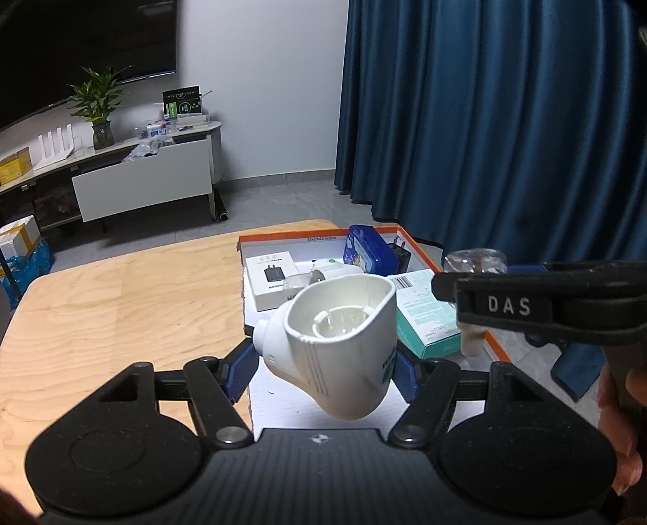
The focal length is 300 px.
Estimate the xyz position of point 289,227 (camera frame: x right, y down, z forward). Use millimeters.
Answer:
(-56, -84, 518)

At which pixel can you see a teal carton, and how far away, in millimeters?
(425, 319), 272 millimeters

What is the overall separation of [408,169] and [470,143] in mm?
372

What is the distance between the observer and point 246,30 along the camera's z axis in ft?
3.73

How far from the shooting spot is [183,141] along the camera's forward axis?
1.09 m

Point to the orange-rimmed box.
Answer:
(418, 251)

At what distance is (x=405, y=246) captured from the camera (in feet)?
1.45

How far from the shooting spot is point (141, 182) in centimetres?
100.8

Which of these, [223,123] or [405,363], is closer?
[405,363]

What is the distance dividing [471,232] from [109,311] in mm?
1102

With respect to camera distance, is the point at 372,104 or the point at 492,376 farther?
the point at 372,104

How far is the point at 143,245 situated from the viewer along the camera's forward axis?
3.856 ft

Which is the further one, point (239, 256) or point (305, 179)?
point (305, 179)

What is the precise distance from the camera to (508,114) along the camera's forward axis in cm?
72.7

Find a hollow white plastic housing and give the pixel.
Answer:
[340, 335]

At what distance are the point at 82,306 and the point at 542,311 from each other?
18.94 inches

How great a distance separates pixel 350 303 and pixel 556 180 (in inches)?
35.96

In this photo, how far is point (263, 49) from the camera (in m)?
1.24

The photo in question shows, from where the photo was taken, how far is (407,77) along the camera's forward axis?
103.6 centimetres

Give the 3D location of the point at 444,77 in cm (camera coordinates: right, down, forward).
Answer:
(44.9, -73.4, 87.7)
